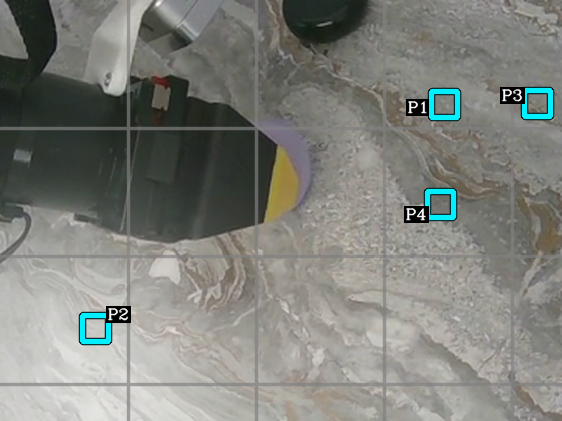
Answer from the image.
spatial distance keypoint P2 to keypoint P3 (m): 0.267
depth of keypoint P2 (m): 0.348
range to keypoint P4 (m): 0.301
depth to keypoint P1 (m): 0.318
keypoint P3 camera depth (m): 0.301
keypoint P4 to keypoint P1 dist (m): 0.054
